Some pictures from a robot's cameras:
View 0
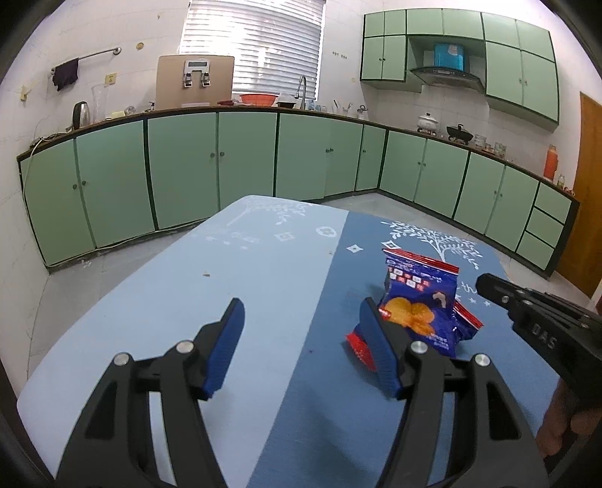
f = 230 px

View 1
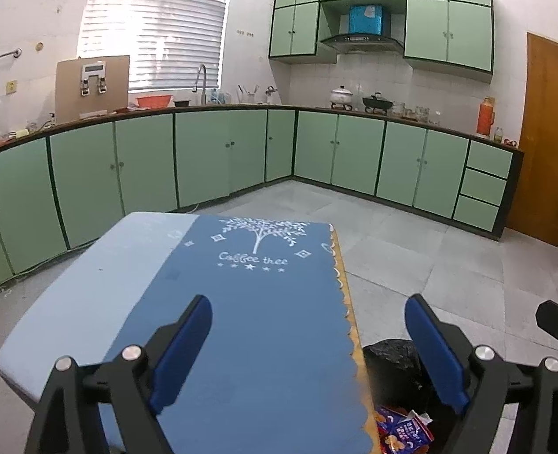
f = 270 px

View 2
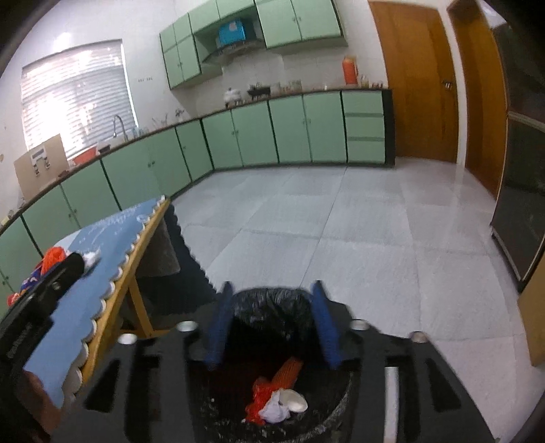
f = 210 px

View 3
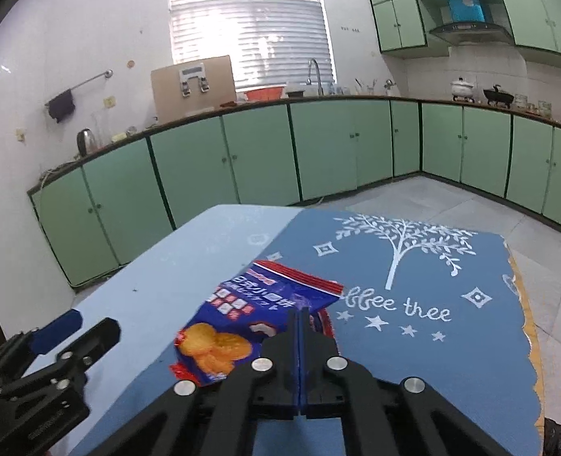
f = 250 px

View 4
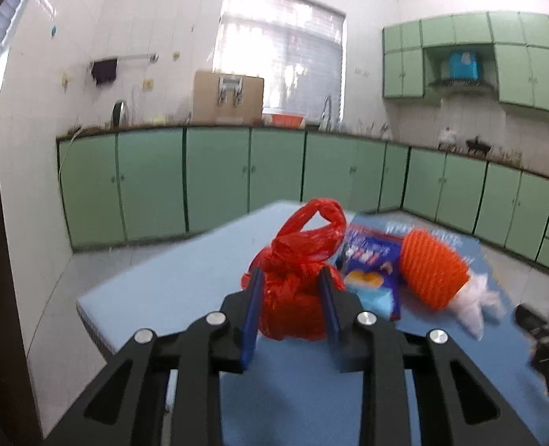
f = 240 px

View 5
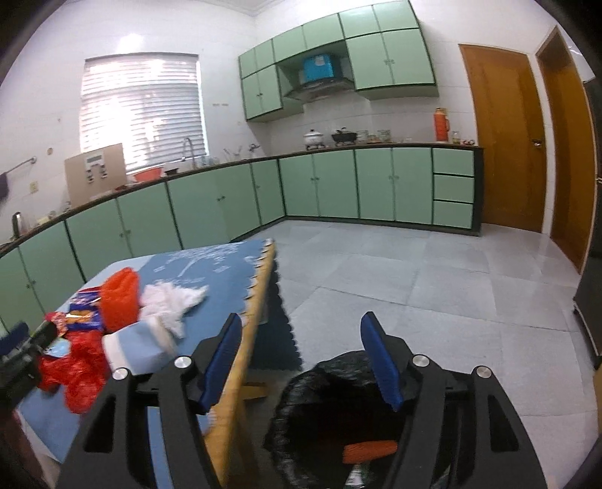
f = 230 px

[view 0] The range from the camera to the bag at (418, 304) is 0.169 m.
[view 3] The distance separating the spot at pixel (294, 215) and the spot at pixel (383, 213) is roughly 1.307 m.
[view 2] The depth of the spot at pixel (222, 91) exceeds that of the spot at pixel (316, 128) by 0.611 m.
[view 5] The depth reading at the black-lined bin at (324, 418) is 0.381 m.
